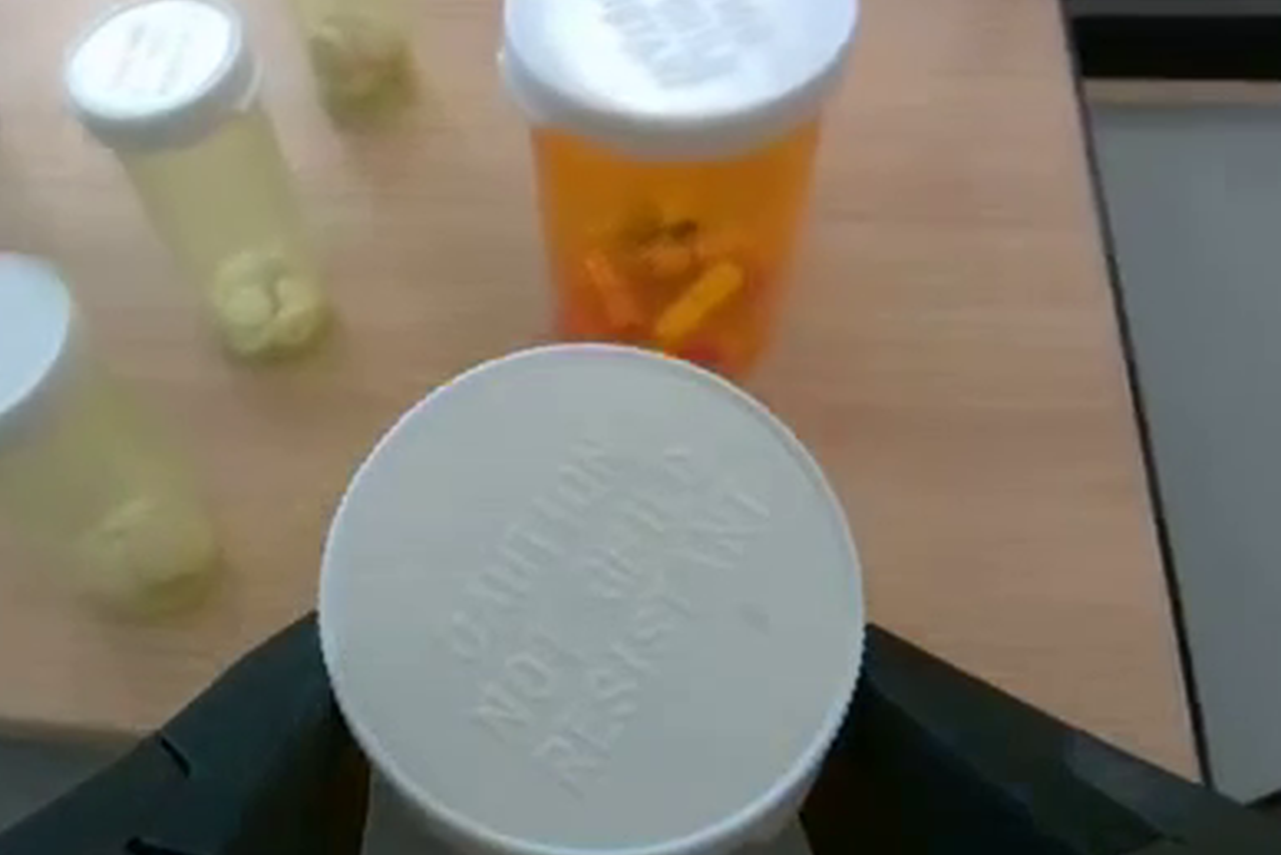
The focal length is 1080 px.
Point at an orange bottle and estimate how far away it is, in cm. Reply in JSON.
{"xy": [678, 47], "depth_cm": 12.7}
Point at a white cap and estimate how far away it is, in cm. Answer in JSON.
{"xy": [595, 582], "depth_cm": 8.8}
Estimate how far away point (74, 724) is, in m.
0.171
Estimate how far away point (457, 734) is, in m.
0.084
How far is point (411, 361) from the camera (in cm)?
19.7
